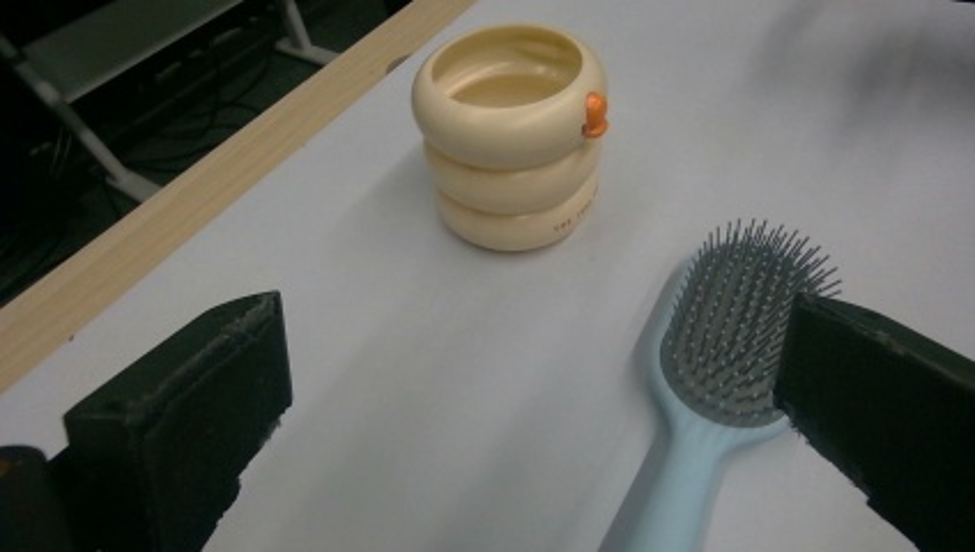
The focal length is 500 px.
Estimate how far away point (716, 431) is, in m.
0.217
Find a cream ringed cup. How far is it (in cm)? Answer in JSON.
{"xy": [513, 129], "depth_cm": 23.6}
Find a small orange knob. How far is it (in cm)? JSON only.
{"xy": [596, 111], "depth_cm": 24.2}
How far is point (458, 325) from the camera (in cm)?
28.5
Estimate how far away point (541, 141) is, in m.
0.240
